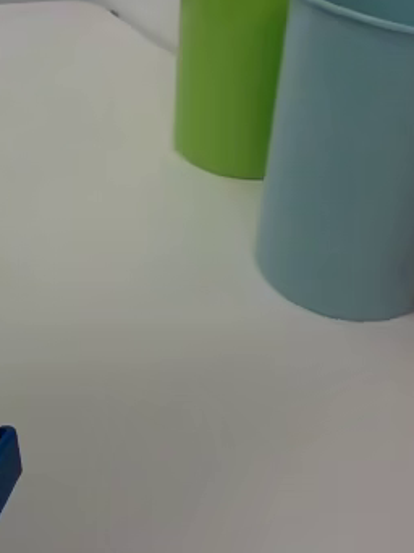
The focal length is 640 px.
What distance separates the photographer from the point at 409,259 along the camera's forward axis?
1.486 feet

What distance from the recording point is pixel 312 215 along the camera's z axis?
0.45 meters

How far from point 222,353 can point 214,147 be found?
0.26 m

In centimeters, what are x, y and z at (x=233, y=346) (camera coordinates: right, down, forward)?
(1.9, 4.9, 44.9)

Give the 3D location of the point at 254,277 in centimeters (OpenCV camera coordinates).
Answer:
(3.9, 0.0, 51.5)

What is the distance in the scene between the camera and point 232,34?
1.814ft

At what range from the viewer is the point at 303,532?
34.1 centimetres

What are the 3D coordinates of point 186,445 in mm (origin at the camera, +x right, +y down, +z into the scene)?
(-11, 100, 380)

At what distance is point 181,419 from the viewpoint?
15.52 inches

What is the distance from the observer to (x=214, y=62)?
1.889 feet

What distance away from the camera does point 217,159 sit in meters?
0.63

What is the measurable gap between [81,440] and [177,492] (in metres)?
0.07

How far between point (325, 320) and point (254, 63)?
0.24 metres

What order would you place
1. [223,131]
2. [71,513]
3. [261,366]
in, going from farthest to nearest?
[223,131]
[261,366]
[71,513]

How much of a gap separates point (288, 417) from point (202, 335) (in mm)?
90

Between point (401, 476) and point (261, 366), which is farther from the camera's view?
point (261, 366)

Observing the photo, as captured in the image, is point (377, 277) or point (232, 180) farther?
point (232, 180)

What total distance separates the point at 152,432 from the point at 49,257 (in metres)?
0.19

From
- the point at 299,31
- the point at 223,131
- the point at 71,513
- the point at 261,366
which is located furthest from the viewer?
the point at 223,131

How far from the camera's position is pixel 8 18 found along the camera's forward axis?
950 millimetres

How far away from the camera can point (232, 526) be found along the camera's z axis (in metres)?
0.34

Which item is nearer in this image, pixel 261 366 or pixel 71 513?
pixel 71 513

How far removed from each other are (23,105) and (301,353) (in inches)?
17.92
